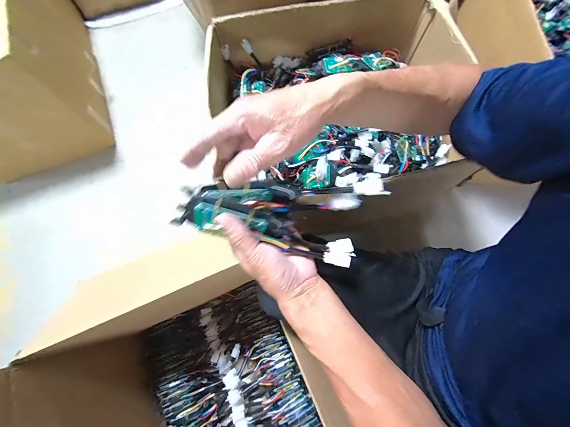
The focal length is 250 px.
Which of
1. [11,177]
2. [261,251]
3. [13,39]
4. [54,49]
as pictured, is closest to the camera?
[261,251]

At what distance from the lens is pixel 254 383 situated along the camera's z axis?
672mm

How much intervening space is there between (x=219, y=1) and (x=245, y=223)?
103.1 centimetres

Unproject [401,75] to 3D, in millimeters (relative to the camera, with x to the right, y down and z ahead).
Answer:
(129, -153, 278)

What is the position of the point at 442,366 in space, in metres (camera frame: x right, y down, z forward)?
(0.229, 0.222, 0.366)

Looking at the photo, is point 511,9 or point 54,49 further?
point 54,49

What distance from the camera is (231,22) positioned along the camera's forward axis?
57.5cm

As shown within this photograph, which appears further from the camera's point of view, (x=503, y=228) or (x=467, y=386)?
(x=503, y=228)

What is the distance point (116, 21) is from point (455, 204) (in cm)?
166.8

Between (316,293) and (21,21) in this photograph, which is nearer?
(316,293)

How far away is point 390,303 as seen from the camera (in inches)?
15.68

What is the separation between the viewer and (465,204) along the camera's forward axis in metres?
0.821

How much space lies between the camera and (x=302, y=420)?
24.89 inches

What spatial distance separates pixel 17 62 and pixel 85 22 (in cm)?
79.9

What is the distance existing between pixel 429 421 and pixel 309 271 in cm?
19.2

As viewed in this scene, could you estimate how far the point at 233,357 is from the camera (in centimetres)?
66.7

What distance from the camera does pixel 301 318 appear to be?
28.7 cm

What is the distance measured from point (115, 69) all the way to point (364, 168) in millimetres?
1174

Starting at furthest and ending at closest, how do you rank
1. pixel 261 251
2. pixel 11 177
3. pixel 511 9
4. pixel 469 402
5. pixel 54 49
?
1. pixel 11 177
2. pixel 54 49
3. pixel 511 9
4. pixel 469 402
5. pixel 261 251

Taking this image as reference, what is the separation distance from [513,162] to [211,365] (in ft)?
2.491

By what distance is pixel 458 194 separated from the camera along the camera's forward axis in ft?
2.693

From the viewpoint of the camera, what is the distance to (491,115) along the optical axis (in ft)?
0.887

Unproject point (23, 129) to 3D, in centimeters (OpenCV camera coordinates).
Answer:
(-77.7, -25.1, 74.9)
